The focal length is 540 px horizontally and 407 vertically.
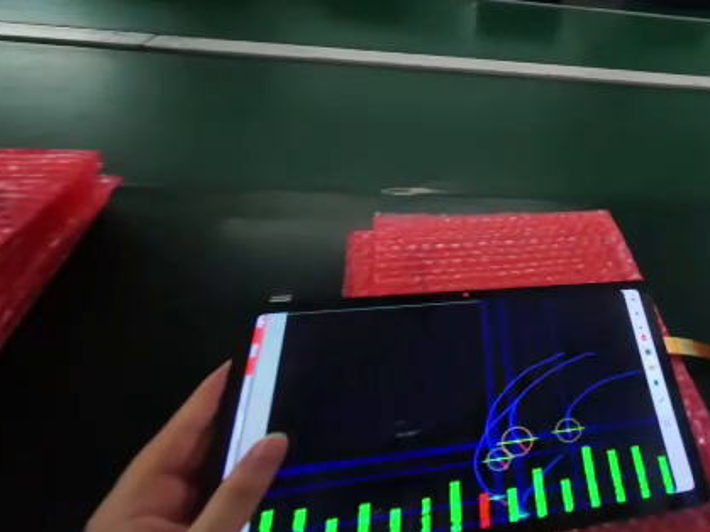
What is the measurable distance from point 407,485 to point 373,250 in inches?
7.13

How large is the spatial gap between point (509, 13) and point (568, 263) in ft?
2.539

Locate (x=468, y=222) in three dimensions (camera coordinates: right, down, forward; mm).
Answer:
(83, -38, 432)

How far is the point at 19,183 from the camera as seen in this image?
0.438 m

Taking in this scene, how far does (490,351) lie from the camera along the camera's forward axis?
344 mm

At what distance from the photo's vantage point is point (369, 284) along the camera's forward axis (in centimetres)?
41.3

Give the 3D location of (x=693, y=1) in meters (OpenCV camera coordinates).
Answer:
(0.636, -0.670, 0.814)

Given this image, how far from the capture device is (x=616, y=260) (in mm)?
393

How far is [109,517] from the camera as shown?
12.53 inches

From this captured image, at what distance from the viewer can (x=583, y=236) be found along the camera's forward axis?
0.410 metres

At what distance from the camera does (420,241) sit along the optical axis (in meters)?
0.424

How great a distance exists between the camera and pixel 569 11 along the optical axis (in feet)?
2.783

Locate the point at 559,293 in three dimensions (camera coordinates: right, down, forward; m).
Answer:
(0.127, 0.030, 0.352)

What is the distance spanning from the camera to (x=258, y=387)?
35.3cm
